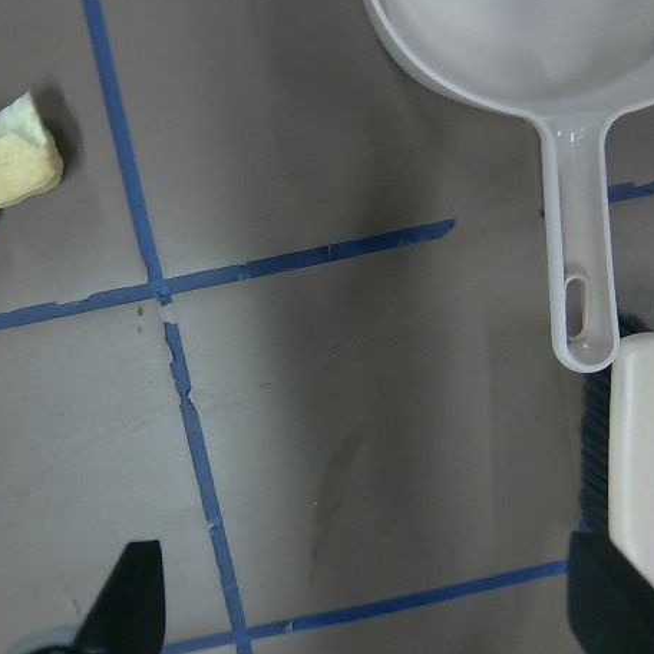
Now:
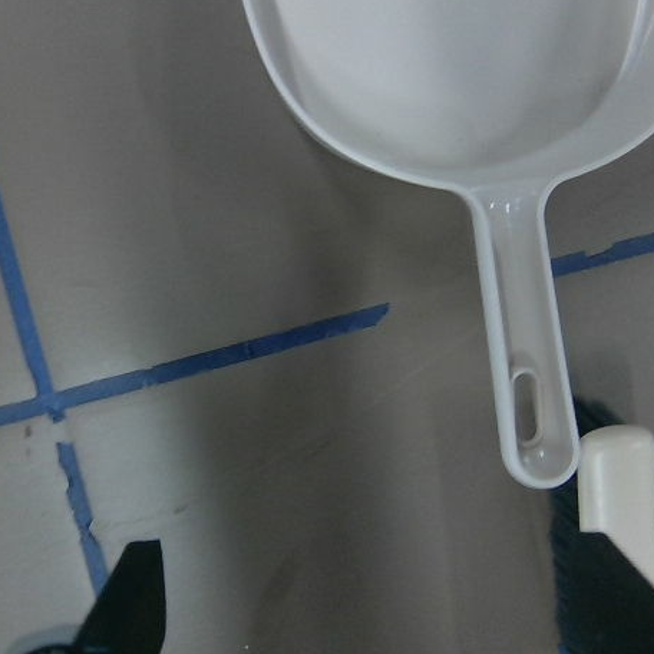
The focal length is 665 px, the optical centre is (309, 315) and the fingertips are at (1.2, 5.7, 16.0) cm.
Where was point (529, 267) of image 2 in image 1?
[588, 189]
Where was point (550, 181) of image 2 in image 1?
[612, 114]
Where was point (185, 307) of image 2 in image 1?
[277, 212]
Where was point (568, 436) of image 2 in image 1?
[610, 333]
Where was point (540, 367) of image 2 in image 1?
[590, 275]
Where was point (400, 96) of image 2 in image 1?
[479, 33]
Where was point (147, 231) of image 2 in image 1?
[247, 142]
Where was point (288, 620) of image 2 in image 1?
[351, 484]
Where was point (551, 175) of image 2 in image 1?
[613, 108]
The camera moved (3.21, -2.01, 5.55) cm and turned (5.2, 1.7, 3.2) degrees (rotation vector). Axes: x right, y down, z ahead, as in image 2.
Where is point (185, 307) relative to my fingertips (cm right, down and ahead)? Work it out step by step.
In image 1: (277, 212)
Lens distortion: small
With the camera's turn undone = (277, 212) rotated by (-5.2, -1.7, -3.2) degrees = (254, 275)
Shift in x = 254 - 185 = 69 px
Pixels from centre = 254 - 309 = -55 px
Depth = (focal length · move right - pixels from centre · move ahead) / shift = (665 · 3.21 - (-55) · 5.55) / 69 = (2134.65 - (-305.25)) / 69 = 2439.9 / 69 = 35.4 cm
Right of the camera = (x - centre x) · depth / focal length = (185 - 309) · 35.4 / 665 = -6.6 cm
Down from the camera = (y - centre y) · depth / focal length = (307 - 315) · 35.4 / 665 = -0.4 cm
Offset = (right, down, depth) - fingertips = (-6.6, -0.4, 35.4) - (1.2, 5.7, 16.0) = (-7.8, -6.1, 19.4) cm
Between the fingers? no
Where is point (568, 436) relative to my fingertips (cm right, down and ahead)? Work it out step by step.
In image 1: (610, 333)
Lens distortion: small
With the camera's turn undone = (610, 333) rotated by (-5.2, -1.7, -3.2) degrees = (590, 377)
Shift in y = 377 - 436 = -59 px
Pixels from centre = 377 - 315 = 62 px
Depth = (focal length · move down - pixels from centre · move ahead) / shift = (665 · (-2.01) - 62 · 5.55) / (-59) = (-1336.65 - 344.1) / (-59) = -1680.75 / (-59) = 28.5 cm
Right of the camera = (x - centre x) · depth / focal length = (568 - 309) · 28.5 / 665 = 11.1 cm
Down from the camera = (y - centre y) · depth / focal length = (436 - 315) · 28.5 / 665 = 5.2 cm
Offset = (right, down, depth) - fingertips = (11.1, 5.2, 28.5) - (1.2, 5.7, 16.0) = (9.9, -0.5, 12.5) cm
Between the fingers? no
